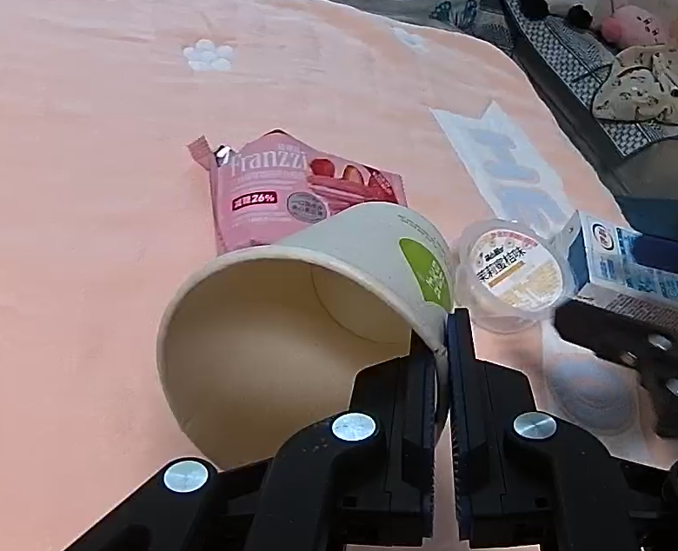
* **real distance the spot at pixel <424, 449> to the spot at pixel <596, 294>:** 235 millimetres
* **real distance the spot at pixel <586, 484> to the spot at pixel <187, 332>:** 101 millimetres
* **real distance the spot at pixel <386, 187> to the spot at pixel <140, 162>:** 143 millimetres
